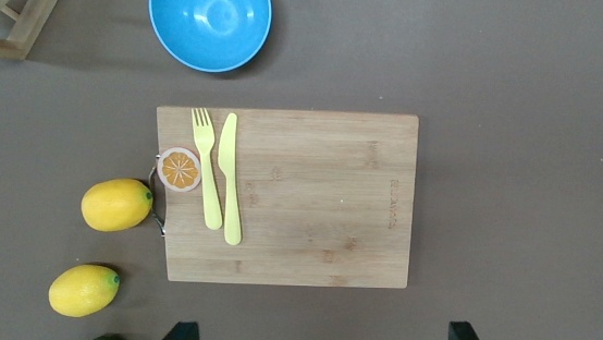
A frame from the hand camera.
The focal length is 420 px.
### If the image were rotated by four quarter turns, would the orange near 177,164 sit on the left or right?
Left

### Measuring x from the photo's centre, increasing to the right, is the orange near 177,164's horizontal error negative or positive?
Negative

